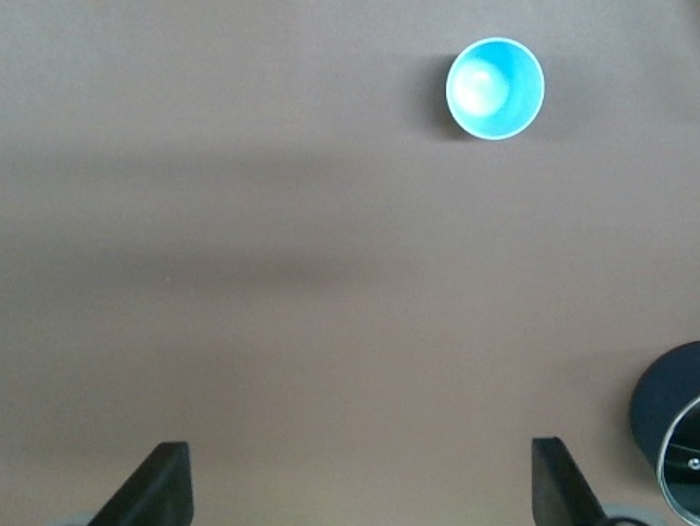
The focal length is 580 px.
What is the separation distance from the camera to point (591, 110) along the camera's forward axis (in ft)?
1.714

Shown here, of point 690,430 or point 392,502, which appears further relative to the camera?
point 392,502

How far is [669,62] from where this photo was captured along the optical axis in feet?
1.650

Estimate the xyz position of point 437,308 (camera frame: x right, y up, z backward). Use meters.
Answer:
(0.091, -0.047, -0.594)

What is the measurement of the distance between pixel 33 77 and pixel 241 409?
385mm

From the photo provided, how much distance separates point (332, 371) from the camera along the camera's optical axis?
24.61 inches

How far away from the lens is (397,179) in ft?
1.829

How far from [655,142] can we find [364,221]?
0.291 meters

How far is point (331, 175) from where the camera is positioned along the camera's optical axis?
0.561 metres

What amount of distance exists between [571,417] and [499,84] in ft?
1.188

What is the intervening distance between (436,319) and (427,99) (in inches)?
8.69

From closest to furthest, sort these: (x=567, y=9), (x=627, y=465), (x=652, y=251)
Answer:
(x=567, y=9)
(x=652, y=251)
(x=627, y=465)

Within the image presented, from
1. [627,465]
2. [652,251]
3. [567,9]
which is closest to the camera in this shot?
[567,9]

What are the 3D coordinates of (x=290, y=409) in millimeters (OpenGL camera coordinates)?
(-62, -157, -643)

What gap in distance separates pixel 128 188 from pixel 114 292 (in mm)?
110

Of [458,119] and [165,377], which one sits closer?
[458,119]

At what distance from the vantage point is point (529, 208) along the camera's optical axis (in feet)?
1.821

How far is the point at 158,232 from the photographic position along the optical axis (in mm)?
592

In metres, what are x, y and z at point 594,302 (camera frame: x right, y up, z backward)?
(0.250, -0.041, -0.578)

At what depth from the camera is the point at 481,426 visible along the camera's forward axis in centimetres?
63.2

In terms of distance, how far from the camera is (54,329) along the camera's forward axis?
634 mm

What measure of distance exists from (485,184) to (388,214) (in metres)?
0.099

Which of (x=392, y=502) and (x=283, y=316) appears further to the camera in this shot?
(x=392, y=502)
